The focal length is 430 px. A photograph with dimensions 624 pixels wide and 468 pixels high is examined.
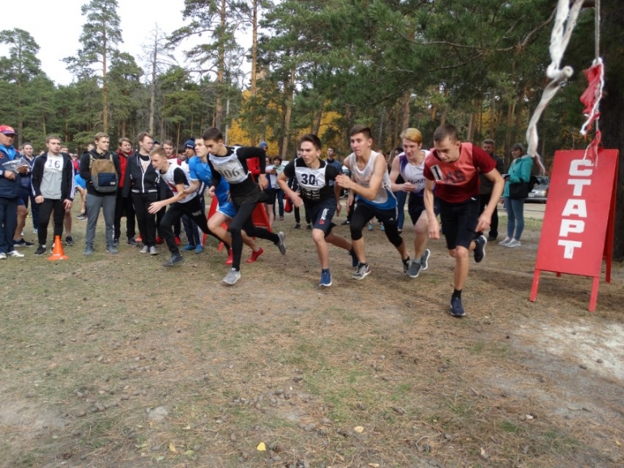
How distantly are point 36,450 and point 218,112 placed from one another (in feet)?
86.3

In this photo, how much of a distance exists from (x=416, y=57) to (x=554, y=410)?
17.0 ft

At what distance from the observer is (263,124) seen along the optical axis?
29.4m

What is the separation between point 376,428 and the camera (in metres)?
2.52

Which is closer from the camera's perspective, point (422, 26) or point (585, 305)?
point (585, 305)

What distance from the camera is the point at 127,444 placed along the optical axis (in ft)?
7.75

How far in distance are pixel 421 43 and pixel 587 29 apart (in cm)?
251

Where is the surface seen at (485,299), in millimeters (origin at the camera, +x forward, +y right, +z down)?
(4988, 2012, 755)

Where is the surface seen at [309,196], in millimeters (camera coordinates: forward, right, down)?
(5535, -26, -484)

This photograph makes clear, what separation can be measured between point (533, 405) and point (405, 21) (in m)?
5.37

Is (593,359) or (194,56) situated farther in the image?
(194,56)

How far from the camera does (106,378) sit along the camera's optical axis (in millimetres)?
3090

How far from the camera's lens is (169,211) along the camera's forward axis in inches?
262

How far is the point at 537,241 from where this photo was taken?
9.22 metres

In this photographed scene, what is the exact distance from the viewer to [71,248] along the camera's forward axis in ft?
25.4

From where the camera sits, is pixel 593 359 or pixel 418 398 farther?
pixel 593 359

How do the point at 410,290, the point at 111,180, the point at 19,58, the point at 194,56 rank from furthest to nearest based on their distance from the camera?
the point at 19,58 > the point at 194,56 > the point at 111,180 > the point at 410,290

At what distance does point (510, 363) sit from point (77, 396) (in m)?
3.15

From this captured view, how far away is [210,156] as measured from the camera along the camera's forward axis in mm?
5719

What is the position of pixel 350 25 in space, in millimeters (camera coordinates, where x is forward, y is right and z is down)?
(6707, 599, -3247)

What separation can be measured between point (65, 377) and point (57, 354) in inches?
19.7

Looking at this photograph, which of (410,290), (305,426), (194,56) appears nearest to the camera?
(305,426)

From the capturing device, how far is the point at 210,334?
388 cm
